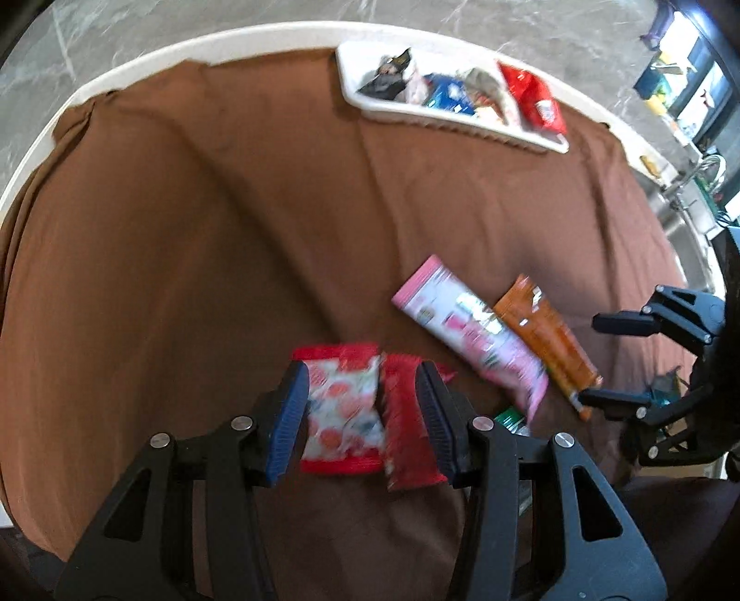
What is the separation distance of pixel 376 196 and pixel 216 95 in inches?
8.66

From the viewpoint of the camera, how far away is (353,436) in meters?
0.125

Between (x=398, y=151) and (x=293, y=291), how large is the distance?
15.2 centimetres

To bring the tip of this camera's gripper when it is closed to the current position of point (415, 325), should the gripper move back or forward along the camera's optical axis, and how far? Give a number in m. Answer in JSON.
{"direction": "forward", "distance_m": 0.034}

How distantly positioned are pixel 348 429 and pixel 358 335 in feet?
0.166

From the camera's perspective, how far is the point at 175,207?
0.530 feet

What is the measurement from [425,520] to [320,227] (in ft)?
0.616

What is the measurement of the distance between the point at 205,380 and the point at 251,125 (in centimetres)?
21.1

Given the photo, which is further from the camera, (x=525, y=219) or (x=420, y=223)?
(x=525, y=219)

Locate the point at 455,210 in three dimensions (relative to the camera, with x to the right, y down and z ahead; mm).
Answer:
(71, -69, 205)

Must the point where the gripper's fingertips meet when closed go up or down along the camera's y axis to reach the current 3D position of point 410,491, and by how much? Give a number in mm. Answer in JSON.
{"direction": "down", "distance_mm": 71}

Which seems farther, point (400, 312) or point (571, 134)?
point (571, 134)

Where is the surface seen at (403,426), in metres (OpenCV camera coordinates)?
(0.019, 0.061, 0.128)

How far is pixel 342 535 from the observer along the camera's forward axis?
4.40 inches

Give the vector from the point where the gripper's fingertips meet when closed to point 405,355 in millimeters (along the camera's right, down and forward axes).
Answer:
(23, -5, 21)

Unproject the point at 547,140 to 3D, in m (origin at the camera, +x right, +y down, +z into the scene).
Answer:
(0.214, -0.186, 0.244)

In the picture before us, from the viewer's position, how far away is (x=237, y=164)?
7.24 inches

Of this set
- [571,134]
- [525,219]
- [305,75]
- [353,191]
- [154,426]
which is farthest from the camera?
[571,134]

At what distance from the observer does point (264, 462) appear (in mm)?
63

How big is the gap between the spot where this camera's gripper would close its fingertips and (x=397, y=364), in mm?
24

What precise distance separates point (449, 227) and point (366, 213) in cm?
6.2

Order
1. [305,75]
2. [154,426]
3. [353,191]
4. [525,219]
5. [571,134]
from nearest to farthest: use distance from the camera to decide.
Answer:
[154,426] < [353,191] < [525,219] < [305,75] < [571,134]

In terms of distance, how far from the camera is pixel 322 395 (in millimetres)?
132

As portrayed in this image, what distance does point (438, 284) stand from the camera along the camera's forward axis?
0.565 feet

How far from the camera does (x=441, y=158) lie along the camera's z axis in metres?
0.226

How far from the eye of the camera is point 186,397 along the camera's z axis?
0.125 metres

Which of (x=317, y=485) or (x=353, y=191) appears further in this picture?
(x=353, y=191)
